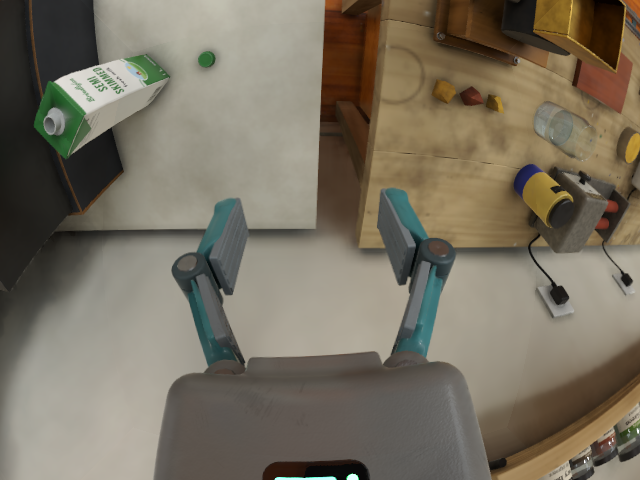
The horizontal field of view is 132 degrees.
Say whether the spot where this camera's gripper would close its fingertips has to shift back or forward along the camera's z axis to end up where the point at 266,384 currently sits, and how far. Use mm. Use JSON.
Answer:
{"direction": "back", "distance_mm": 84}

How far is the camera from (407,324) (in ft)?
0.250

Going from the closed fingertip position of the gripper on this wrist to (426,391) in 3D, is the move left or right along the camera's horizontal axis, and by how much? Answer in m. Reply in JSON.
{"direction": "right", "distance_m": 0.026}

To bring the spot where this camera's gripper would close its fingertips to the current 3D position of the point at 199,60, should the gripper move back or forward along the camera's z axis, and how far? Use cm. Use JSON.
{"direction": "forward", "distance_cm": 19.8}

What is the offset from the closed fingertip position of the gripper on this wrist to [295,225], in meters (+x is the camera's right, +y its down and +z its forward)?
(-0.046, -0.021, 0.430)

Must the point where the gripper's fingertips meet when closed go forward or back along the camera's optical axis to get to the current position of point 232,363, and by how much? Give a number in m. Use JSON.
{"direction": "back", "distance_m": 0.068}

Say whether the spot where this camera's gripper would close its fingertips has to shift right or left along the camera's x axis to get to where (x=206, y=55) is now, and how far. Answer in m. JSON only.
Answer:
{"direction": "left", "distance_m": 0.168}

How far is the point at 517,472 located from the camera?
0.123 metres

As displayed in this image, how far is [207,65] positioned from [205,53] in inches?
0.80

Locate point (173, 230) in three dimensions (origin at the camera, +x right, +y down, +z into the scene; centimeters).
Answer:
(-34.2, -2.2, 58.4)

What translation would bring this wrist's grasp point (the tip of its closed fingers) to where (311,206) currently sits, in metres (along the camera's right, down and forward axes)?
(-0.012, -0.056, 0.401)

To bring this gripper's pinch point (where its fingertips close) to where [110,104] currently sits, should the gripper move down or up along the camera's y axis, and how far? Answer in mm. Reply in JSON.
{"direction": "up", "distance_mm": 146}

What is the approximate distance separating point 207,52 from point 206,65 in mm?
21

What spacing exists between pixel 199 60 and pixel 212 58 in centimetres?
2.2

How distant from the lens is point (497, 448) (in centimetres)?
25.1

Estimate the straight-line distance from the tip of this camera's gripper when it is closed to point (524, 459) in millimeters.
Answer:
281

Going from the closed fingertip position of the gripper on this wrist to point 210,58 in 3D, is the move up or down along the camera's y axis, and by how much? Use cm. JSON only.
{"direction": "up", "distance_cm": 26.7}

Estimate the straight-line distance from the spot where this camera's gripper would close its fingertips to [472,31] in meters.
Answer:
0.294

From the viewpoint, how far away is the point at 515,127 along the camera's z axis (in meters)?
0.367

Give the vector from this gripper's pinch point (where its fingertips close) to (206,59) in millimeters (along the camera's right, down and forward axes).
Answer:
(-169, -266, 199)
